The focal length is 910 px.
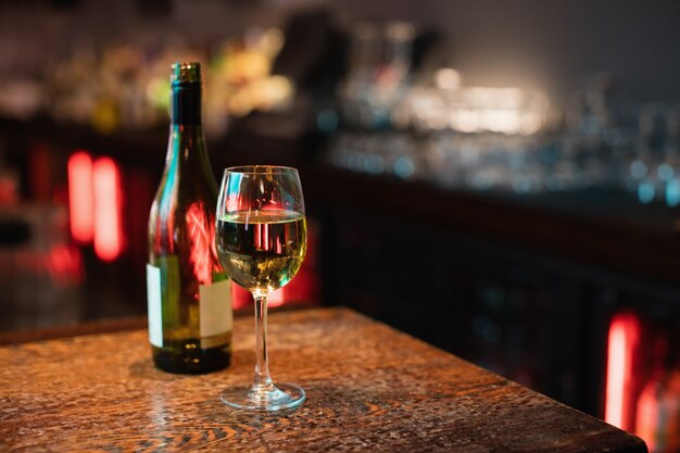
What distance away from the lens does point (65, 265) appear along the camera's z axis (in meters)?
4.99

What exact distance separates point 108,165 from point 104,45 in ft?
8.06

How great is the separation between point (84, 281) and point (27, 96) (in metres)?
2.97

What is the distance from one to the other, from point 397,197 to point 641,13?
1.02 m

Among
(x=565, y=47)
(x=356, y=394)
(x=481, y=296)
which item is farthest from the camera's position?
(x=565, y=47)

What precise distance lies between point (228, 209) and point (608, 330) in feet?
5.19

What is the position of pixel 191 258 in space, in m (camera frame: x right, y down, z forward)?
(-0.18, 0.04, 1.12)

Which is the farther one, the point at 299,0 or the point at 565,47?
the point at 299,0

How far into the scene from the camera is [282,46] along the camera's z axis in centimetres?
468

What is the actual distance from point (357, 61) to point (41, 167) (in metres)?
3.94

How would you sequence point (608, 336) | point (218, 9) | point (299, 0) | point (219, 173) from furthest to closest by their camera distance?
1. point (218, 9)
2. point (299, 0)
3. point (219, 173)
4. point (608, 336)

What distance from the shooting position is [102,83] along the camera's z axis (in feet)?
22.9

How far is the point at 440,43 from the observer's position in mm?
4059

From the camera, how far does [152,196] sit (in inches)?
211

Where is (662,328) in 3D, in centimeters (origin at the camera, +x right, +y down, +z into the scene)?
(80, 25, 226)

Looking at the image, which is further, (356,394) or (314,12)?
(314,12)

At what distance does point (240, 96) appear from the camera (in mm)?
5363

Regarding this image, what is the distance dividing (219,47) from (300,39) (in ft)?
5.25

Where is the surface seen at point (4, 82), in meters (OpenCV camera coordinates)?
(-3.39, -1.46, 9.19)

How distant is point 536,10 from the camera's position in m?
3.50

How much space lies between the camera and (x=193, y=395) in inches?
38.4

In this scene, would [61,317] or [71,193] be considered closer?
[61,317]

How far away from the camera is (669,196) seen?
2535 millimetres
